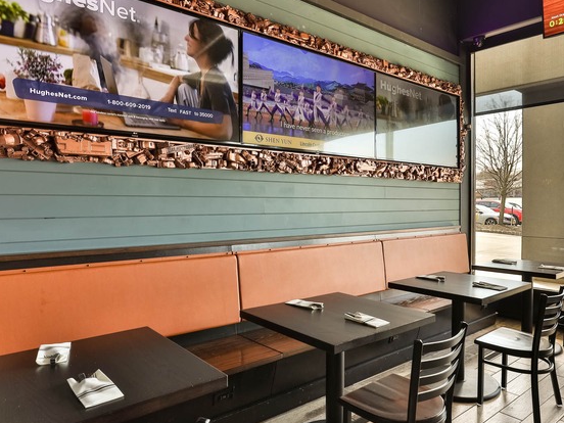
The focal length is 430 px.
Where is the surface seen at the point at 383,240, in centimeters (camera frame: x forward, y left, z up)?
(431, -104, -30)

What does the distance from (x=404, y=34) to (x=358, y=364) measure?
3.55m

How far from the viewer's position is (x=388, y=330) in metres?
2.14

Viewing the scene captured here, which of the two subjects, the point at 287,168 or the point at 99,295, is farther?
the point at 287,168

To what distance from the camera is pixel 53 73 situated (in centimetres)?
262

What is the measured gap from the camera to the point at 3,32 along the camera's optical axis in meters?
2.48

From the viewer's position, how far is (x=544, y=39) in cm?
479

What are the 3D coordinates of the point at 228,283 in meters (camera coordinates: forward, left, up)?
(3.14, 0.37, -0.52)

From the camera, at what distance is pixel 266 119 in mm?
3556

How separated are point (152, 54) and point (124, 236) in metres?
1.22

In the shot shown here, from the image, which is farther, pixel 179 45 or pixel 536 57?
pixel 536 57

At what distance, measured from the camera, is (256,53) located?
3.49m

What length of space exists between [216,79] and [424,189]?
9.50 ft

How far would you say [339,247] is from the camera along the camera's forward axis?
12.8ft

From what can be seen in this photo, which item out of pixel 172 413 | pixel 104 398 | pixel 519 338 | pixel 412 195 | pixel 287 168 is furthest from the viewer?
pixel 412 195

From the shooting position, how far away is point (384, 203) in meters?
4.56

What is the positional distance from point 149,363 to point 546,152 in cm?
514

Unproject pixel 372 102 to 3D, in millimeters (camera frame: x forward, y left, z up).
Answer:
(4392, -941, 1126)

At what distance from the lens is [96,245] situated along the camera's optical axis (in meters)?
2.79

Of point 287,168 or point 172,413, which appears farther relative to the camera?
point 287,168

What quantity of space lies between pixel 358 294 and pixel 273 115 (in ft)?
5.81

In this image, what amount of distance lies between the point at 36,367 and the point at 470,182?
5.30m

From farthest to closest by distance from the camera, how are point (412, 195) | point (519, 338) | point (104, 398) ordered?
point (412, 195), point (519, 338), point (104, 398)
